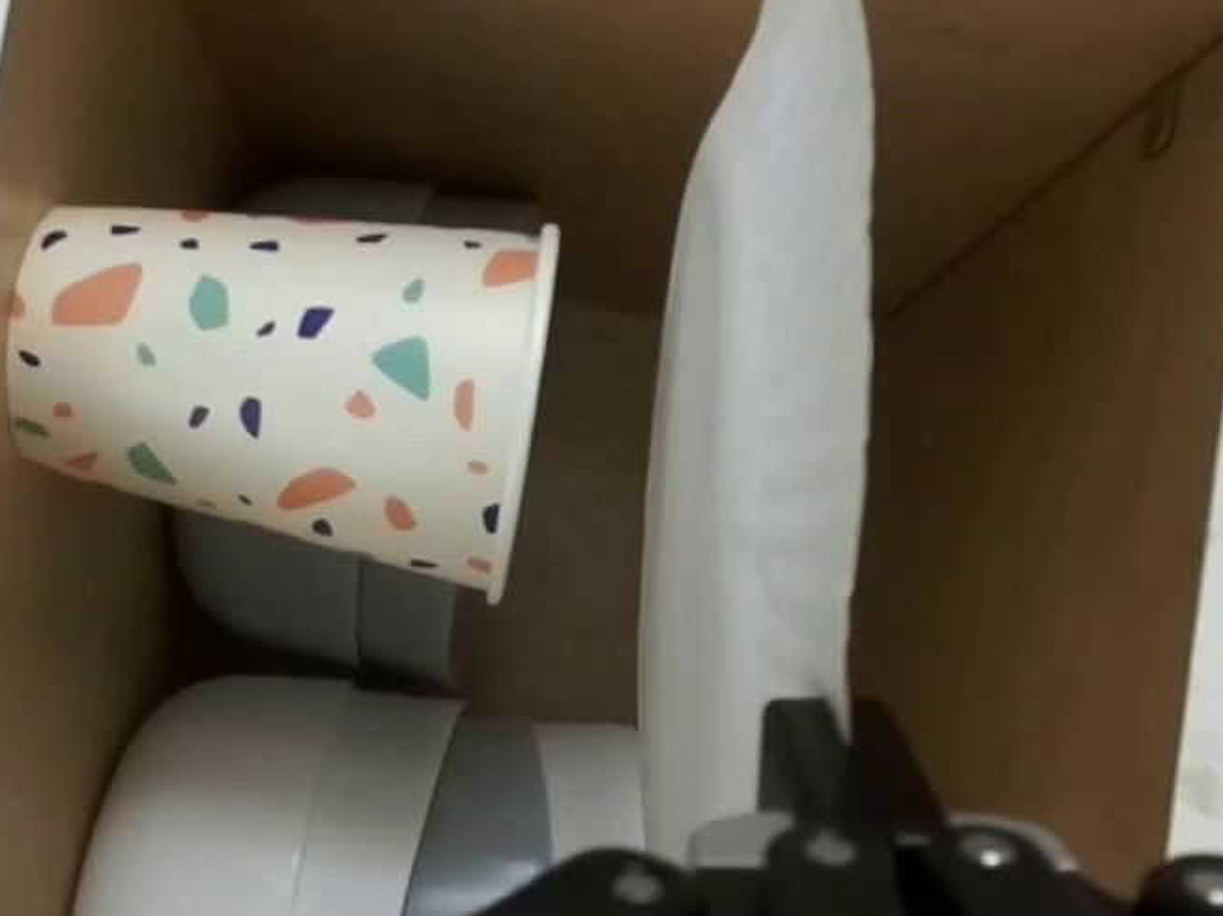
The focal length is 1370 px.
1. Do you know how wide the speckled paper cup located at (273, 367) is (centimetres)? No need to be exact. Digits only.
7
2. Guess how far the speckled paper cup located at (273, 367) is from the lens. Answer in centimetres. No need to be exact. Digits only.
29
